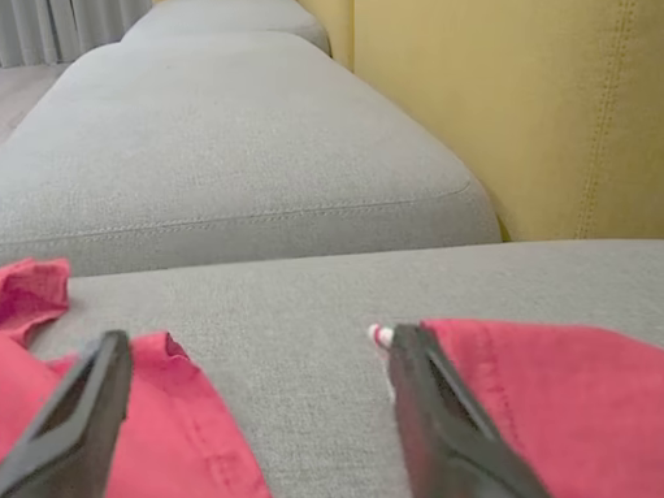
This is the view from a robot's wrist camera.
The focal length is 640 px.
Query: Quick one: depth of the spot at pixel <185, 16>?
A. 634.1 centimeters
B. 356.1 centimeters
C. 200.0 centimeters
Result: C
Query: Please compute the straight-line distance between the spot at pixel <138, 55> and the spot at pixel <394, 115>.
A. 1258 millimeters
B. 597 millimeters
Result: B
